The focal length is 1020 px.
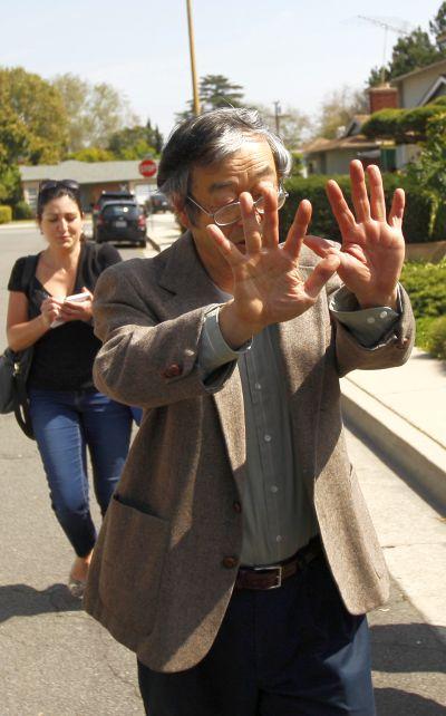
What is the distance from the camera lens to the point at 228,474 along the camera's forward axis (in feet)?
7.11

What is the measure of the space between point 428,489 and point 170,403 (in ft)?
14.0

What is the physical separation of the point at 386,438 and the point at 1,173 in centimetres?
7464

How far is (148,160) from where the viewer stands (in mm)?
38938

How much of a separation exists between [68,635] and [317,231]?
16035 millimetres

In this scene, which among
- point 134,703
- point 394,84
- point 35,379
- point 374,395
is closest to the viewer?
point 134,703

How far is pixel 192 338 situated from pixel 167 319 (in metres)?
0.25

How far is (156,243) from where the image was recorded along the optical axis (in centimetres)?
3142

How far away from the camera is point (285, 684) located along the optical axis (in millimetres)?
2277

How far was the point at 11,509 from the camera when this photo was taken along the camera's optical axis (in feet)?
20.0

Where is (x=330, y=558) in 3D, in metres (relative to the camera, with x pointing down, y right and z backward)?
(0.44, 0.23, -2.22)

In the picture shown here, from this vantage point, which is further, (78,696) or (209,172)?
(78,696)

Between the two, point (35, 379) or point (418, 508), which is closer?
point (35, 379)

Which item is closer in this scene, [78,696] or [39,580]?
[78,696]

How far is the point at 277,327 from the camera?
2.21m

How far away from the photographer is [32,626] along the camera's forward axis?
446 cm

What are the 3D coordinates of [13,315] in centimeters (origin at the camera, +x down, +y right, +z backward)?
(-19, -92, -448)

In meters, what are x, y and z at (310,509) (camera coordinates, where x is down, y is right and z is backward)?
(0.34, 0.20, -2.29)

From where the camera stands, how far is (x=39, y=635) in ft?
14.3

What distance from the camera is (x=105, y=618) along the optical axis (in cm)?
235

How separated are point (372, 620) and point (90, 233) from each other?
40.1 m

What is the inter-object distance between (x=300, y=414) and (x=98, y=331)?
1.63 ft

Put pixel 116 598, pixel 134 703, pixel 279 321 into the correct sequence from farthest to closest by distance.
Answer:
pixel 134 703 → pixel 116 598 → pixel 279 321
